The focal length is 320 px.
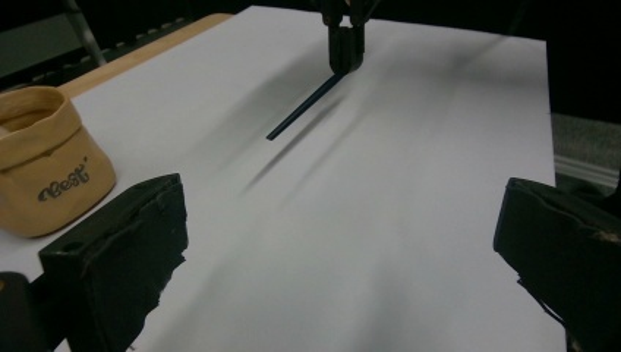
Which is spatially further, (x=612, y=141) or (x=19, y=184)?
(x=612, y=141)

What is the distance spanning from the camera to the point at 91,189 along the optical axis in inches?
9.44

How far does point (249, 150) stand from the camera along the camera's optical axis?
29.6 cm

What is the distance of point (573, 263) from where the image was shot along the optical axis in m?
0.07

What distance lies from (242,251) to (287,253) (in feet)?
0.10

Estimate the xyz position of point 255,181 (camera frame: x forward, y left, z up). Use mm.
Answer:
(265, 46, -4)

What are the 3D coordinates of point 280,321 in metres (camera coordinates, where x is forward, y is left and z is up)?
(0.181, 0.017, -0.083)

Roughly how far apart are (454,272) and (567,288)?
141mm

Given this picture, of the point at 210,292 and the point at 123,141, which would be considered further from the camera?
the point at 123,141

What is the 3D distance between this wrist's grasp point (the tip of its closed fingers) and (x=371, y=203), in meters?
0.14

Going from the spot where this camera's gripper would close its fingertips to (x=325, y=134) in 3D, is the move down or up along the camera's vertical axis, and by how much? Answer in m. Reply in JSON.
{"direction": "up", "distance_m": 0.048}

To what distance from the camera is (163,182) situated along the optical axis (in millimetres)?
84

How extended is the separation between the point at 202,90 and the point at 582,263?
38.8 centimetres

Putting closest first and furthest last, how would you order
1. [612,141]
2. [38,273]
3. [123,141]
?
1. [38,273]
2. [123,141]
3. [612,141]

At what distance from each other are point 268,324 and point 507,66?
1.360 feet

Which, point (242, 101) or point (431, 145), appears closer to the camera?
point (431, 145)

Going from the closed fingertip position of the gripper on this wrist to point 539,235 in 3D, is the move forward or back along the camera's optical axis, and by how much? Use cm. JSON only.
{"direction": "back", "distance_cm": 3.9}

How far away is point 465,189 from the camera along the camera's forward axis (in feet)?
0.82

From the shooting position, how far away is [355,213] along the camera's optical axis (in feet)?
0.78

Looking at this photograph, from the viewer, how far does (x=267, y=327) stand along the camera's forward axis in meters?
0.18

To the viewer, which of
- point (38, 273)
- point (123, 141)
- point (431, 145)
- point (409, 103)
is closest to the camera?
point (38, 273)

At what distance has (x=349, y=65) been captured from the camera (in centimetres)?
28.8

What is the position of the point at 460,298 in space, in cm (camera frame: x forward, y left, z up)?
(18.7, -8.9, -7.2)

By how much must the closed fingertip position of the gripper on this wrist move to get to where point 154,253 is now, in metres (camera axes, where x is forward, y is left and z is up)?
(-0.038, 0.047, -0.011)

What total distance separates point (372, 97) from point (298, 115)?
0.429 feet

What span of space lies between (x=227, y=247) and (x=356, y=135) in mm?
160

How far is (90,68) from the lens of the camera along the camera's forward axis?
6.195ft
